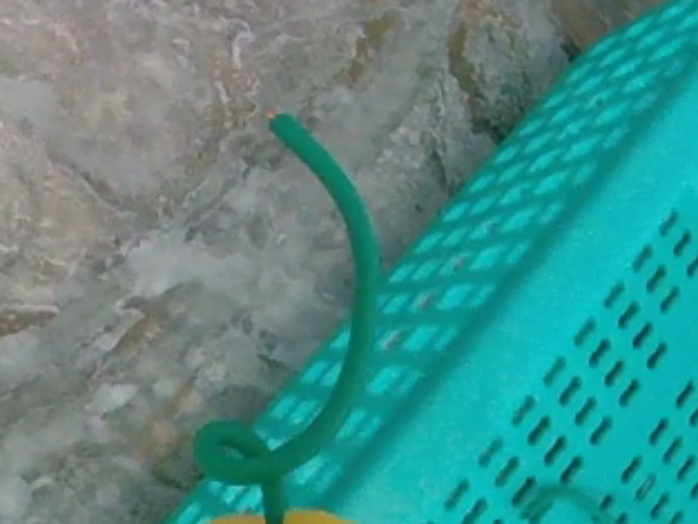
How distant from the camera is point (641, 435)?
0.902 ft

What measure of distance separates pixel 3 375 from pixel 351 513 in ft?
0.355

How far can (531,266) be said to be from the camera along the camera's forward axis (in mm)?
122

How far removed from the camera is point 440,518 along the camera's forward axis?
0.241m

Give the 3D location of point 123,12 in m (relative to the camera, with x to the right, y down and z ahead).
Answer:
(-0.051, -0.057, 0.194)

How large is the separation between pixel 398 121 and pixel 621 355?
100mm

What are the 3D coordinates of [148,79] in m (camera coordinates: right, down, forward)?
(-0.046, -0.042, 0.197)

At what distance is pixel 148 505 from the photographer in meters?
0.205

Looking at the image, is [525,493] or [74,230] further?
[525,493]

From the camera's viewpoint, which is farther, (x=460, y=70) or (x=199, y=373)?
(x=460, y=70)

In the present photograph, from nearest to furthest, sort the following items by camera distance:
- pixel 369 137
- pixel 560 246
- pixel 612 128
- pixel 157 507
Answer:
pixel 560 246
pixel 612 128
pixel 157 507
pixel 369 137

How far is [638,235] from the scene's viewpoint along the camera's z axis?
12.8 centimetres

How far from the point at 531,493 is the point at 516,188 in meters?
0.102

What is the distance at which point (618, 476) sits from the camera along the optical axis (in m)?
0.272

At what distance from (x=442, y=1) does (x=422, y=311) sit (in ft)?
0.317

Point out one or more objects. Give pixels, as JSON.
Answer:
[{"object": "green cable", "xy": [366, 268]}]

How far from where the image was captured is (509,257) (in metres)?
0.164

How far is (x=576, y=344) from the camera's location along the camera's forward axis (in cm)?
26.3
